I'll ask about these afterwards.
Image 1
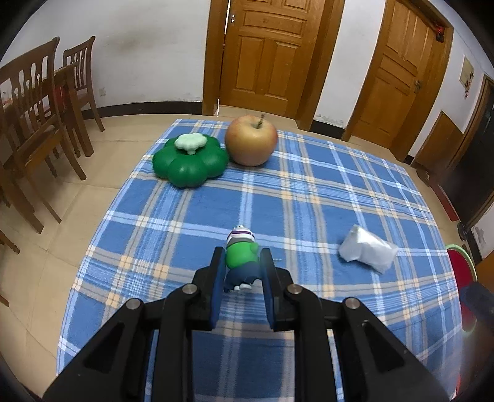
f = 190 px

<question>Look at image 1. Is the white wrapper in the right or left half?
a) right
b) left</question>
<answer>a</answer>
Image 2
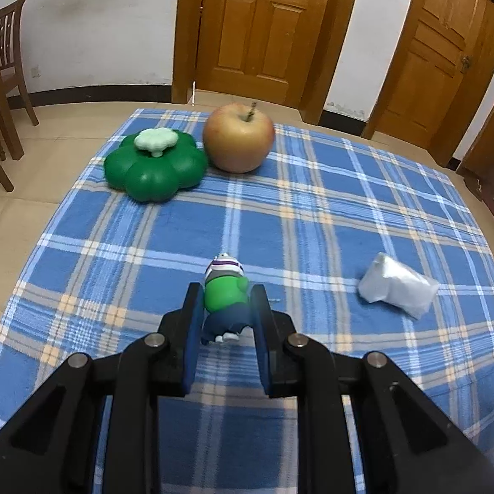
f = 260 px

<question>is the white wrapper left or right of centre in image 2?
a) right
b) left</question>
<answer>a</answer>
